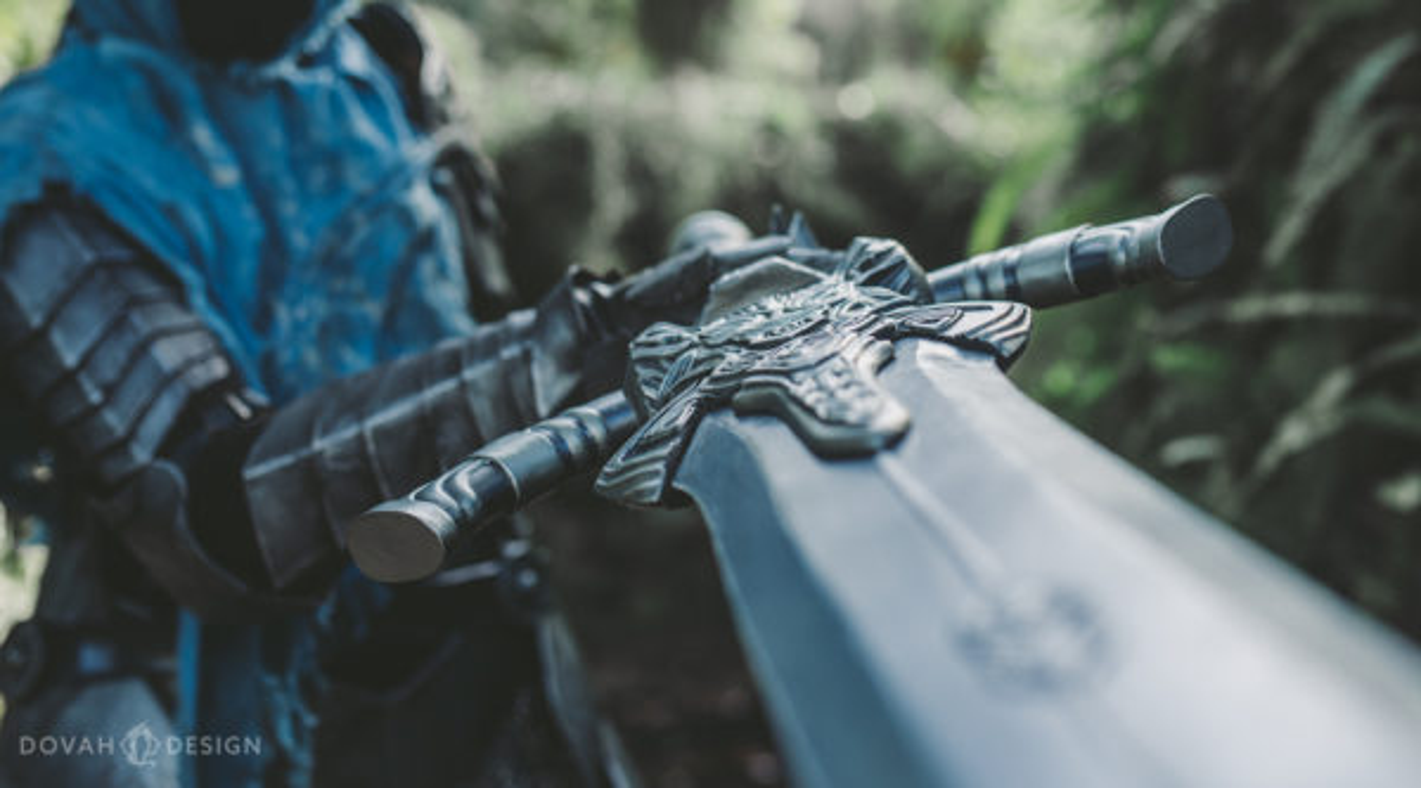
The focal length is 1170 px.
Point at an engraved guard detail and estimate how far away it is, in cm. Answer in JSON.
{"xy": [796, 358], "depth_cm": 49.9}
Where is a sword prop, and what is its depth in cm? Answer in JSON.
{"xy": [612, 415], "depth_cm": 56.6}
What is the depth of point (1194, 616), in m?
0.345
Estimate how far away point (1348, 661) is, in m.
0.333
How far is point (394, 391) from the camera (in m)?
0.674
